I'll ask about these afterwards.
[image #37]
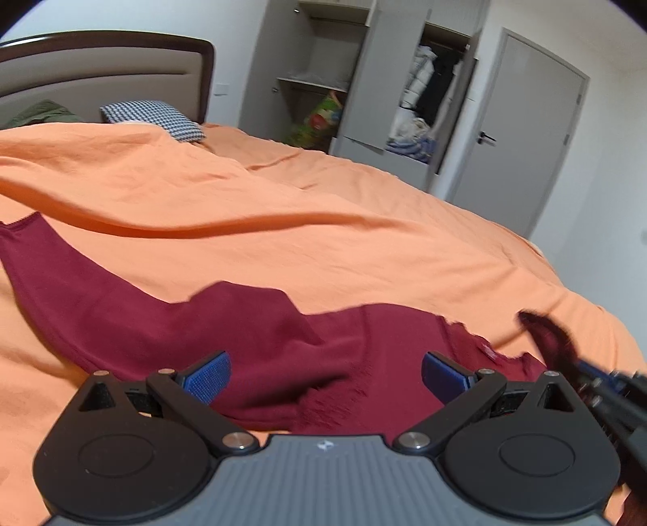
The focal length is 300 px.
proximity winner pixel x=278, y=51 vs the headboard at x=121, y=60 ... headboard at x=121, y=60
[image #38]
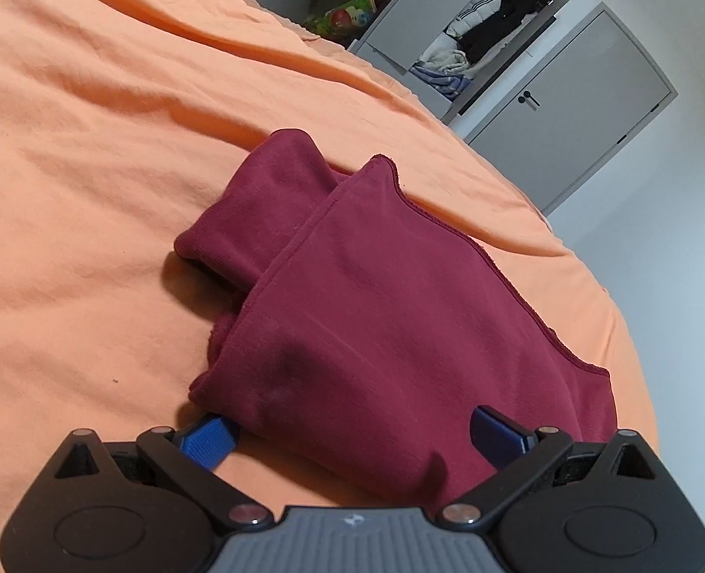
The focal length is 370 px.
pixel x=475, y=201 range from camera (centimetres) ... 56
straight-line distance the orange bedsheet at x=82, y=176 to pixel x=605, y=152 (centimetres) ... 321
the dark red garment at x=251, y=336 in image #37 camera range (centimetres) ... 26
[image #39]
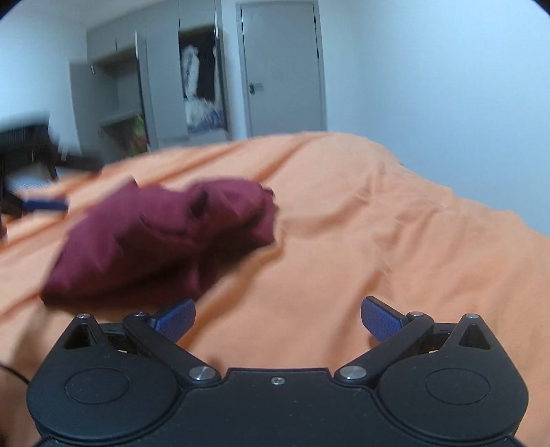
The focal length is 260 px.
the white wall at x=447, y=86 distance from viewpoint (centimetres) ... 123
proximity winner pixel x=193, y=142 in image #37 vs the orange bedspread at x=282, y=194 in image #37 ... orange bedspread at x=282, y=194 in image #37
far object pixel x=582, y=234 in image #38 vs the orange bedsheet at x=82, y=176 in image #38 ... pixel x=582, y=234 in image #38
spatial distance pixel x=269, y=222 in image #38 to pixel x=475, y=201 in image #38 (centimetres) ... 43
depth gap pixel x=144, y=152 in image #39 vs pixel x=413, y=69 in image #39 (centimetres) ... 123
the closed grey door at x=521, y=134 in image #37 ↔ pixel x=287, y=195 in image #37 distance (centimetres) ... 260
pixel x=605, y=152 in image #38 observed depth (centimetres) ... 230
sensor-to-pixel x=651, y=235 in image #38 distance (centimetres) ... 196
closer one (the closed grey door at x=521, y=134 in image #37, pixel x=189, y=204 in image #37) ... pixel x=189, y=204 in image #37
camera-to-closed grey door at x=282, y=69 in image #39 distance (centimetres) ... 246
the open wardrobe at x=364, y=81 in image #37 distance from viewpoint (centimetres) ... 225
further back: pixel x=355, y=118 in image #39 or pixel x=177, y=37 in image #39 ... pixel x=355, y=118 in image #39
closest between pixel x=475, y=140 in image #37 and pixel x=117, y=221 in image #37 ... pixel x=117, y=221 in image #37
